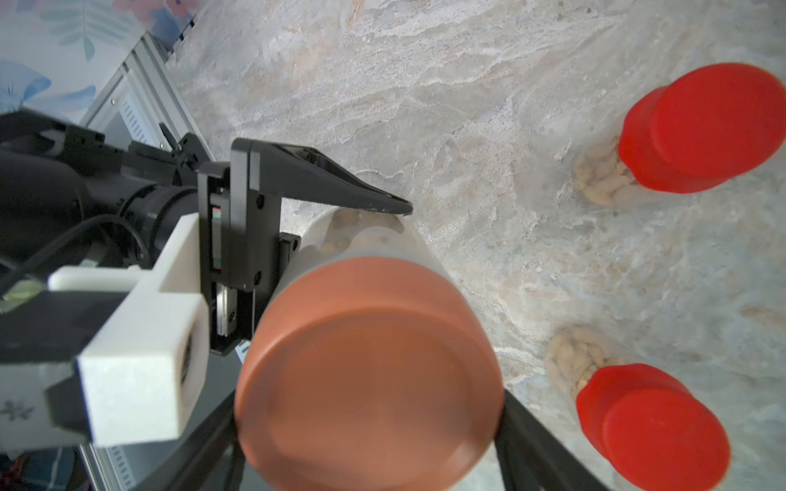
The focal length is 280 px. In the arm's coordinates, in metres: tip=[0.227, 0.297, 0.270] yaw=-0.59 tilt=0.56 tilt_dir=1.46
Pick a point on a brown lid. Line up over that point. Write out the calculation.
Brown lid: at (369, 394)
Going straight down, the gripper lands at: (377, 402)
Offset right in the image ≈ 0.003 m
Offset up in the image ≈ 0.010 m
Image right, in the arm's axes = (cos(yaw), sin(yaw)) = (cos(-0.59), sin(-0.59)) = (0.831, -0.556)
Image up, in the arm's axes = (-sin(yaw), cos(yaw)) = (0.556, 0.831)
Move = offset right × image right + offset up × image up = 0.003 × (0.831, -0.556) + 0.010 × (0.556, 0.831) = (0.008, 0.007) m
New position = tip + move = (0.227, 0.297) + (0.008, 0.007) = (0.235, 0.304) m
Distance to move = √(0.008² + 0.007²) = 0.011 m
Already lined up (within 0.02 m)? 0.011 < 0.02, so yes
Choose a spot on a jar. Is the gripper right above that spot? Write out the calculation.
Jar: at (661, 438)
Going straight down, the gripper lands at: (377, 402)
Offset right in the image ≈ 0.152 m
Offset up in the image ≈ -0.060 m
Image right, in the arm's axes = (cos(yaw), sin(yaw)) = (cos(-0.59), sin(-0.59)) = (0.831, -0.556)
Image up, in the arm's axes = (-sin(yaw), cos(yaw)) = (0.556, 0.831)
Move = offset right × image right + offset up × image up = 0.152 × (0.831, -0.556) + (-0.060) × (0.556, 0.831) = (0.093, -0.134) m
New position = tip + move = (0.227, 0.297) + (0.093, -0.134) = (0.320, 0.163) m
Distance to move = √(0.093² + (-0.134)²) = 0.163 m
Lined up (within 0.02 m)? 0.163 ≥ 0.02, so no
